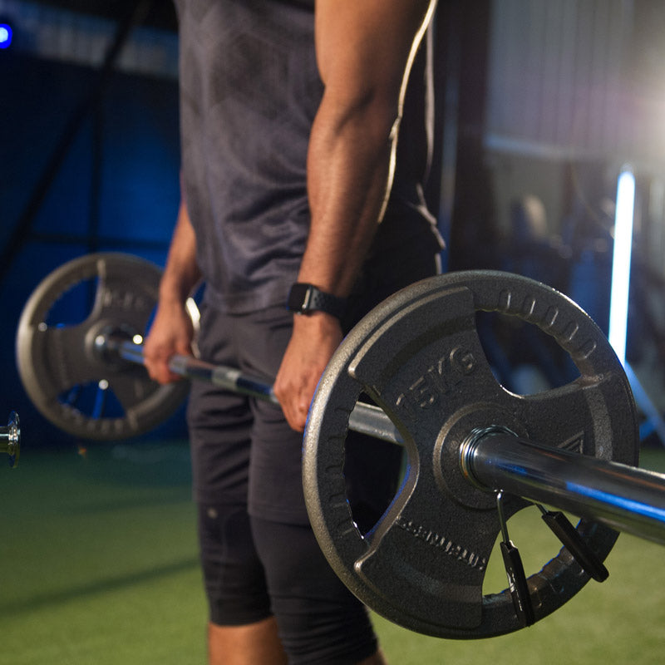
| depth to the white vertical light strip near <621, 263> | 4.45 metres |
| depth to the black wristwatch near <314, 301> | 1.47 metres |
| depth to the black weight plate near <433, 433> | 1.31 metres |
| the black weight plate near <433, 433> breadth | 0.38 metres |
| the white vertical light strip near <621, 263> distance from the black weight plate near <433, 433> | 3.30 metres |
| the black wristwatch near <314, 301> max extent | 0.07 metres |
